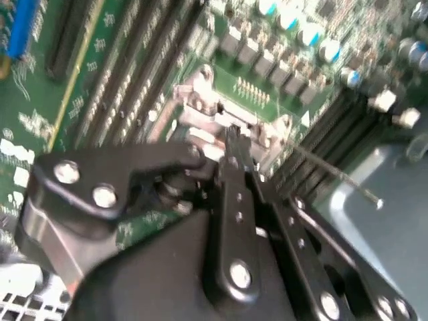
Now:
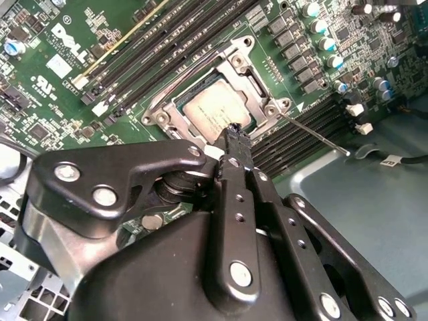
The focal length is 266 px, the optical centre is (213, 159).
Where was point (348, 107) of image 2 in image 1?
[370, 102]
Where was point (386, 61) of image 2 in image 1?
[410, 14]
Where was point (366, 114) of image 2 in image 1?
[403, 96]
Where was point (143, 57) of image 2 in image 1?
[96, 139]
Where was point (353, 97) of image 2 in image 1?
[373, 86]
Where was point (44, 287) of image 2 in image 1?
out of view
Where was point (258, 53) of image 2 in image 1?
[223, 81]
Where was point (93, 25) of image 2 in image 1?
[32, 128]
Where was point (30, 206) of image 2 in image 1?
on the gripper
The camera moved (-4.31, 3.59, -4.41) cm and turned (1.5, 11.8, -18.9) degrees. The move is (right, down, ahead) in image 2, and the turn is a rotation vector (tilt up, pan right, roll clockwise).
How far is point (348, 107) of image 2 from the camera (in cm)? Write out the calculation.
In image 1: (370, 102)
Lens distortion: small
Without the rotation = (370, 102) rotated by (-1.5, -11.8, 18.9) degrees = (311, 154)
Shift in y = 154 - 107 = 47 px
Pixels from centre = 154 - 159 = -5 px
Depth = (focal length · move down - pixels from centre · move ahead) / shift = (266 · 3.59 - (-5) · (-4.41)) / 47 = (954.94 - 22.05) / 47 = 932.89 / 47 = 19.8 cm
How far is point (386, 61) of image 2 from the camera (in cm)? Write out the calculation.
In image 1: (410, 14)
Lens distortion: small
Without the rotation = (410, 14) rotated by (-1.5, -11.8, 18.9) degrees = (363, 94)
Shift in y = 94 - 61 = 33 px
Pixels from centre = 94 - 159 = -65 px
Depth = (focal length · move down - pixels from centre · move ahead) / shift = (266 · 3.59 - (-65) · (-4.41)) / 33 = (954.94 - 286.65) / 33 = 668.29 / 33 = 20.3 cm
